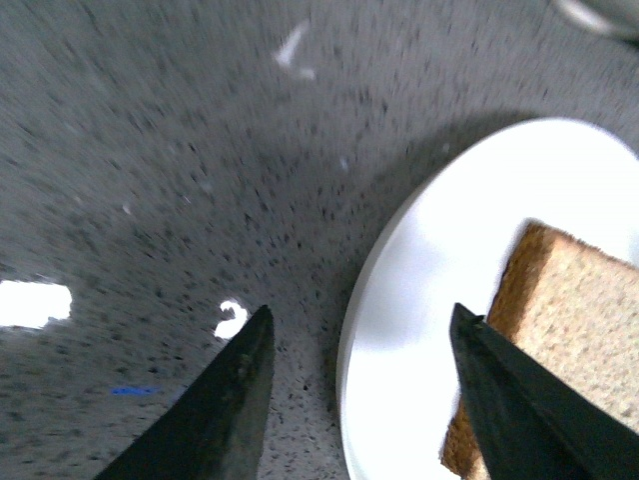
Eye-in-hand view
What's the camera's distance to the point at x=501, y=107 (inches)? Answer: 6.8 in, roughly.
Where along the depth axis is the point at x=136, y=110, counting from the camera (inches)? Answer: Roughly 4.4 in.
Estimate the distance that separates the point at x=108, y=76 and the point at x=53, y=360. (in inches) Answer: It's about 3.1 in.
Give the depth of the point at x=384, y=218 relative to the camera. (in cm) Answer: Maybe 15.1 cm.
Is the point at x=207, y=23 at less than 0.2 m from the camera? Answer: yep
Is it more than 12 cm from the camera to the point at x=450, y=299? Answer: yep
